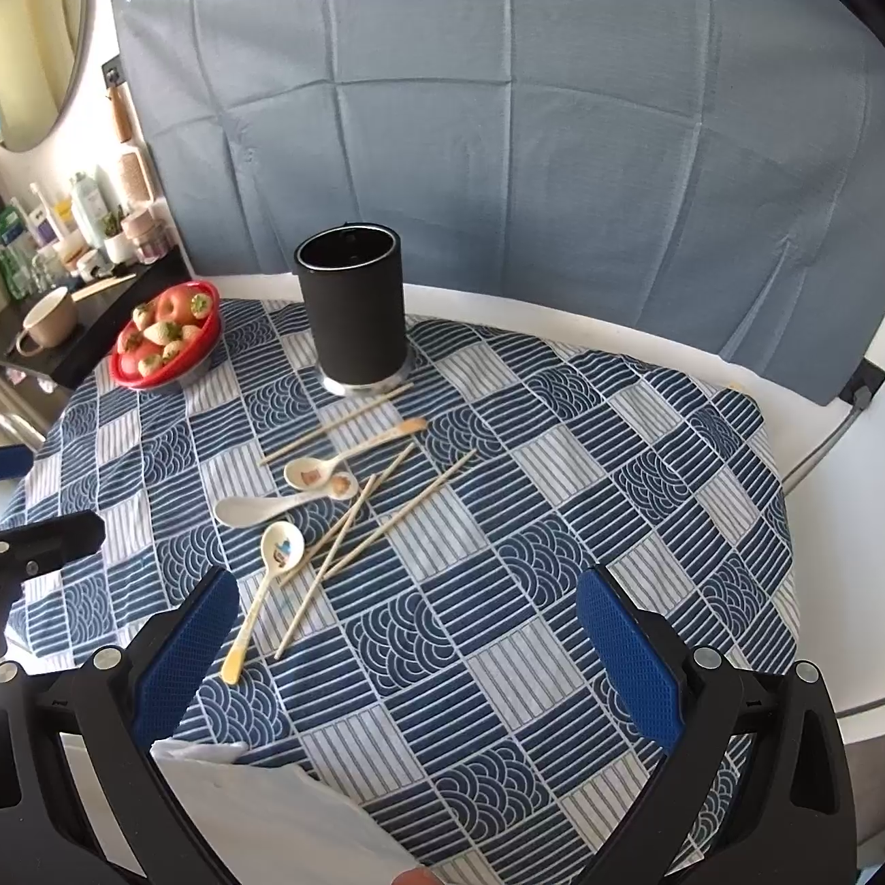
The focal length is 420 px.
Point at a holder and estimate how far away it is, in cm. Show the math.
Location: (354, 309)
Edge pixels: (307, 314), (404, 305)
Size in the image = sqrt((404 - 307)**2 + (314 - 305)**2) = 97 px
True size ~ 9.9 cm
Depth = focal length * true size / size in the image = 420 * 9.9 / 97 = 42.9 cm
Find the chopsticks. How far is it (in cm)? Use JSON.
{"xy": [344, 529], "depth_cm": 36.6}
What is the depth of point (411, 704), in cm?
28.2
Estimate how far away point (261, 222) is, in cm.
55.6
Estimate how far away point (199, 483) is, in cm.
41.3
